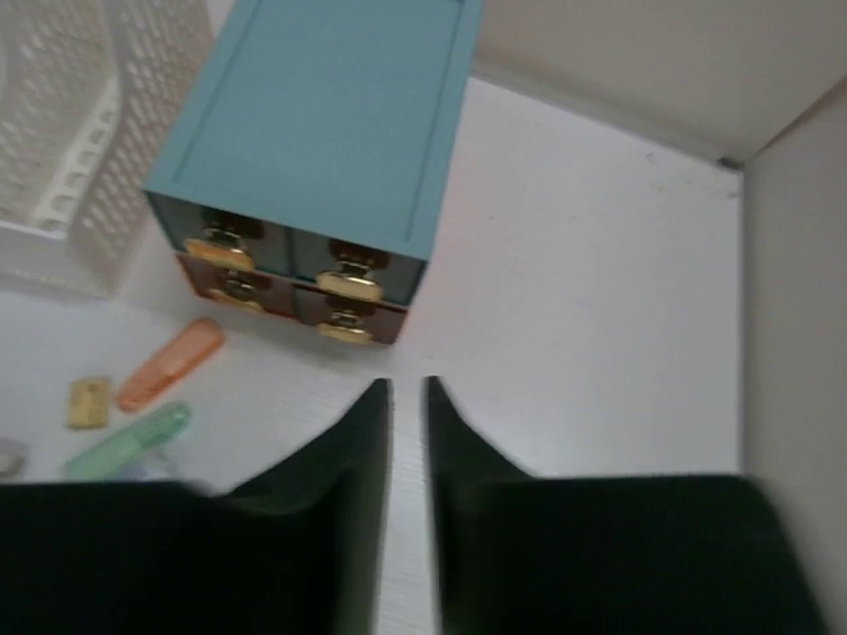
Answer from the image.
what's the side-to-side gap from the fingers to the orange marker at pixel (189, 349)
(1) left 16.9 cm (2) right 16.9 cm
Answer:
1
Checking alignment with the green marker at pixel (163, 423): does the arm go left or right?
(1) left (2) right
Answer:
1
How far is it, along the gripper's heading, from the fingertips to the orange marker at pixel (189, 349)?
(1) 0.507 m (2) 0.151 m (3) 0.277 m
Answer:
2
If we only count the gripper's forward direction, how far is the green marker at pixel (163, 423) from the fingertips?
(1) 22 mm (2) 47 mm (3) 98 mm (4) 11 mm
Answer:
3
